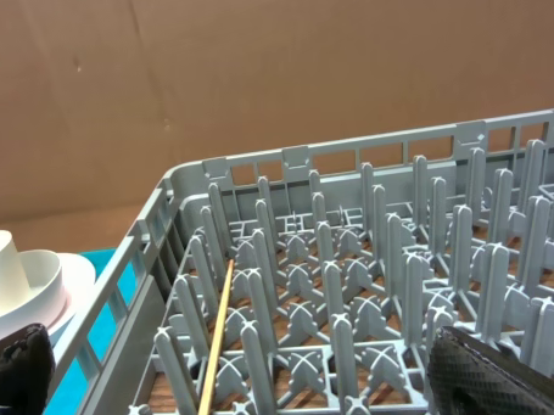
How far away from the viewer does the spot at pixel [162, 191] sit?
It's roughly 40.9 centimeters from the lens.
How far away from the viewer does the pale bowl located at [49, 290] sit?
It's roughly 36.3 centimeters from the lens.
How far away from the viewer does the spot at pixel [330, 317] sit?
It's roughly 33.0 centimeters from the lens.
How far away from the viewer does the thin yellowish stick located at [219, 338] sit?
It's roughly 30.6 centimeters from the lens.
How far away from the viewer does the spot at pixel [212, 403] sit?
It's roughly 26.6 centimeters from the lens.
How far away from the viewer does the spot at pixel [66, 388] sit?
It's roughly 31.6 centimeters from the lens.
